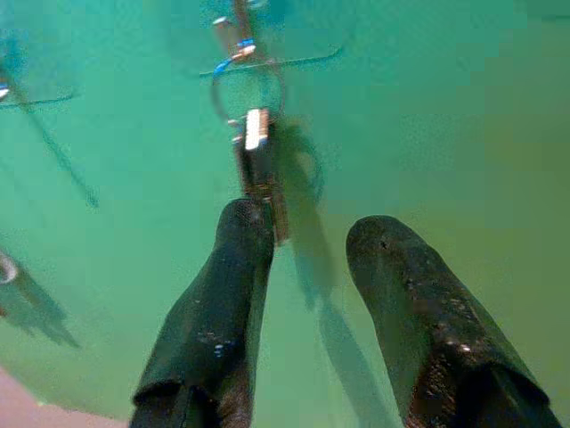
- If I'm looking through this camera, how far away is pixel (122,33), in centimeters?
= 10.7
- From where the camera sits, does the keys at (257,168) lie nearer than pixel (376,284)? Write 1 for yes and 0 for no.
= 0
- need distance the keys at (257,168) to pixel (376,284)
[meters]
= 0.051
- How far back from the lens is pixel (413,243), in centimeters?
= 8.3
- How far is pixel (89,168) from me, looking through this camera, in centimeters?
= 14.3
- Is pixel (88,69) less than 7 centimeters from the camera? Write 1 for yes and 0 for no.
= 0
